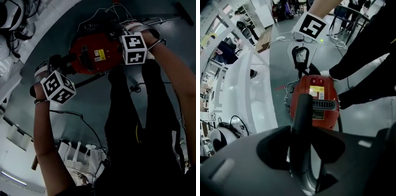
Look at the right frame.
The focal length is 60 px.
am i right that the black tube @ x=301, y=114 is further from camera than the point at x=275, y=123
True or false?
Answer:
false
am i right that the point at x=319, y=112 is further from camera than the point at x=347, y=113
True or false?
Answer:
false
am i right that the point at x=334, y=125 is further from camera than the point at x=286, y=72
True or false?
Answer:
false
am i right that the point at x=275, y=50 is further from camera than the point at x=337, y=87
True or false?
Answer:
true
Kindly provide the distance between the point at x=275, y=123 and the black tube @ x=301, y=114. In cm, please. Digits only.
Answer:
79
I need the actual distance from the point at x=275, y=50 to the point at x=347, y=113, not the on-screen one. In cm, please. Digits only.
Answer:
149
